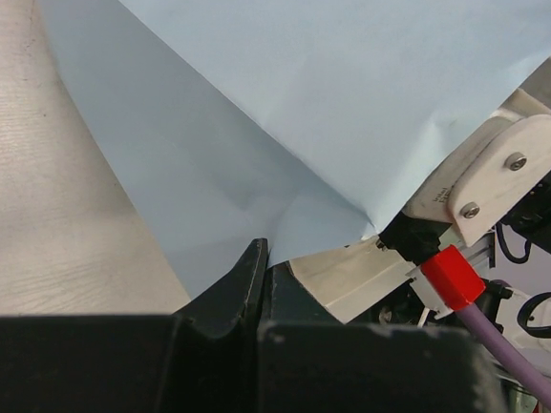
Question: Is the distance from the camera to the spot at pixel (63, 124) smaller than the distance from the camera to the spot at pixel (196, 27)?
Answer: no

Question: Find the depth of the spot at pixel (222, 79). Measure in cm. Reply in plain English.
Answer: Roughly 14.3 cm from the viewpoint.

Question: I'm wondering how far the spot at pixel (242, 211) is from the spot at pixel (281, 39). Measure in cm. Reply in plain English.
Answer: About 6.8 cm apart.

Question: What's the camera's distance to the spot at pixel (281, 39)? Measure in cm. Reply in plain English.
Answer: I'd estimate 13.9 cm.

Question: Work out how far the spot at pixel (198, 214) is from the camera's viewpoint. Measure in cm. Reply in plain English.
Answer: Estimated at 17.8 cm.

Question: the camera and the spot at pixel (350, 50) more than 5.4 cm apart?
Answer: yes

